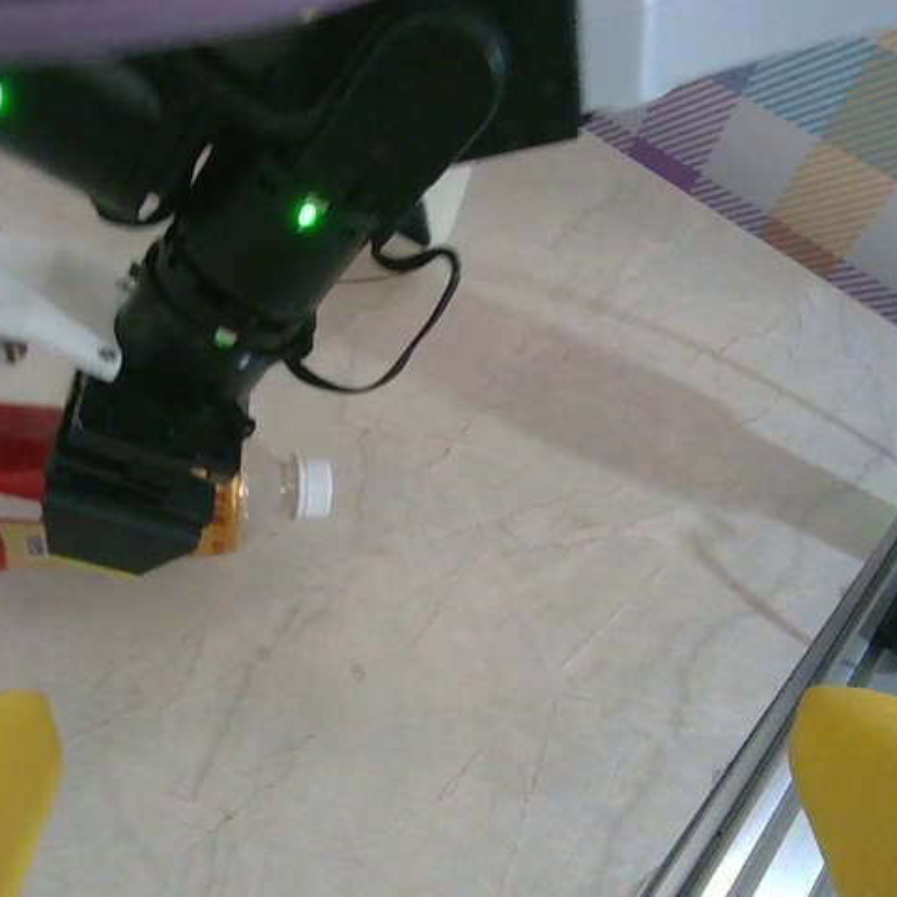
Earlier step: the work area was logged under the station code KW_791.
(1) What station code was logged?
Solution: Station code KW_791
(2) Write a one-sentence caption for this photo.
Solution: A black robot arm with green lights reaches over a pale marbled surface near a clear bottle.
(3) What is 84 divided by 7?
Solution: 84 divided by 7 is 12.
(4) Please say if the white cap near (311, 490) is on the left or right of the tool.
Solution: Left.
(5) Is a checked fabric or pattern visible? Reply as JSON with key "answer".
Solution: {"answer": "yes"}
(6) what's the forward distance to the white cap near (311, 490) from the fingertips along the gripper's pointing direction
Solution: 25.5 cm.
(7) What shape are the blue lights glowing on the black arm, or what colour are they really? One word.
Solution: Green
